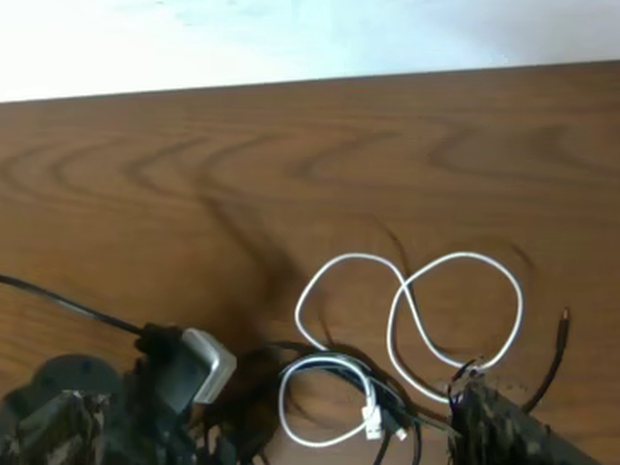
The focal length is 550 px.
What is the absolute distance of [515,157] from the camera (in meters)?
0.521

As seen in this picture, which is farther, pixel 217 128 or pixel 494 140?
pixel 217 128

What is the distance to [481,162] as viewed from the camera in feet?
1.729

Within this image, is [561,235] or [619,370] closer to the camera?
[619,370]

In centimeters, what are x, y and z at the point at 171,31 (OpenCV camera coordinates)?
(-13.8, -19.9, 54.0)

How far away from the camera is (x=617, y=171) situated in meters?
0.496

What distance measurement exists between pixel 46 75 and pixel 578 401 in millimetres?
644

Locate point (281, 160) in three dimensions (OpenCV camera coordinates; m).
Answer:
(-0.031, -0.075, 0.580)

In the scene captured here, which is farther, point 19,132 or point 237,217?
point 19,132

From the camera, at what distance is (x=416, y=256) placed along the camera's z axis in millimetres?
514

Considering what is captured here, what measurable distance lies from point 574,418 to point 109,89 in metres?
0.589

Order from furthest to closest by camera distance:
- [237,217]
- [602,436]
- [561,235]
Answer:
[237,217] → [561,235] → [602,436]

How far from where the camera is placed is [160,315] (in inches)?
21.92

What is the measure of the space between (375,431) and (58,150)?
49.5 cm

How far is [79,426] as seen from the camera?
96mm

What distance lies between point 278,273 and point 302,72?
0.701 ft

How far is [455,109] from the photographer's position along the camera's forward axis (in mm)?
550

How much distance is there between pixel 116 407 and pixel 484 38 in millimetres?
433

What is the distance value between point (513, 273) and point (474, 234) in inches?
1.86

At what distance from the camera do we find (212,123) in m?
0.617

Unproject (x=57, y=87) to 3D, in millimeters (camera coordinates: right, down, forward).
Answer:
(-315, -181, 664)

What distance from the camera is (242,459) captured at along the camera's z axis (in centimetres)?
41.2

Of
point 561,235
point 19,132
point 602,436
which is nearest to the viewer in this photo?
point 602,436
